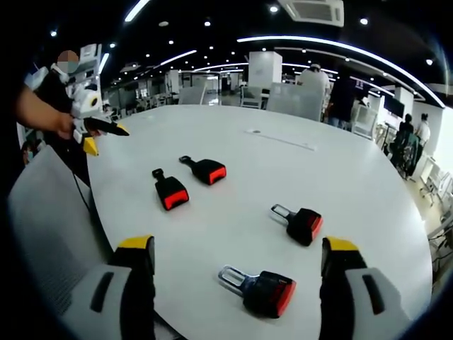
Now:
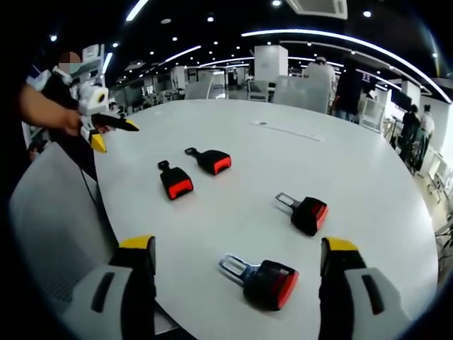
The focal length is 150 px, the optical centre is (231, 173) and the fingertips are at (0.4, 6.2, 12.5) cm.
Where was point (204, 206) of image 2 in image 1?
[200, 216]
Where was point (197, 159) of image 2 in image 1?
[192, 167]
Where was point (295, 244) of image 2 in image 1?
[291, 254]
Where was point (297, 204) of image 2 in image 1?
[293, 215]
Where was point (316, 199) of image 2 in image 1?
[311, 210]
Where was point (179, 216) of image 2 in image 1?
[175, 226]
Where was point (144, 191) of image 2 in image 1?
[138, 200]
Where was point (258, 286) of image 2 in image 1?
[257, 296]
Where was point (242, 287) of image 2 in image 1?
[242, 298]
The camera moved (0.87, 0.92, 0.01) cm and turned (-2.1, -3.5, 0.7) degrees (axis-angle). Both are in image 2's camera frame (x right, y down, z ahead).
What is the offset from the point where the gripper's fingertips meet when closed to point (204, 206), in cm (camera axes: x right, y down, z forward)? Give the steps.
In image 1: (200, 216)
Lens distortion: small
With the camera's turn undone = (200, 216) rotated by (2.1, 3.5, -0.7) degrees = (210, 210)
Shift in x = 210 − 204 = 6 px, too small to triangulate
Depth by eye ≈ 24.0 cm
Right of the camera = (x − centre x) × depth ÷ focal length = (204 − 231) × 24.0 ÷ 150 = -4.3 cm
Down from the camera = (y − centre y) × depth ÷ focal length = (206 − 173) × 24.0 ÷ 150 = 5.3 cm
From the fingertips = (right, down, depth) − fingertips = (-4.3, 5.3, 24.0) − (0.4, 6.2, 12.5) = (-4.7, -0.9, 11.5) cm
Would closing now pinch that exact spot? no
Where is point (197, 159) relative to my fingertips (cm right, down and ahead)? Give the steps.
In image 1: (192, 167)
Lens distortion: small
With the camera's turn undone = (192, 167) rotated by (2.1, 3.5, -0.7) degrees = (201, 162)
Shift in x = 201 − 197 = 4 px, too small to triangulate
Depth by eye ≈ 33.7 cm
Right of the camera ≈ -7.8 cm
Down from the camera ≈ -3.4 cm
From the fingertips = (right, down, depth) − fingertips = (-7.8, -3.4, 33.7) − (0.4, 6.2, 12.5) = (-8.2, -9.6, 21.2) cm
Would closing now pinch that exact spot? no
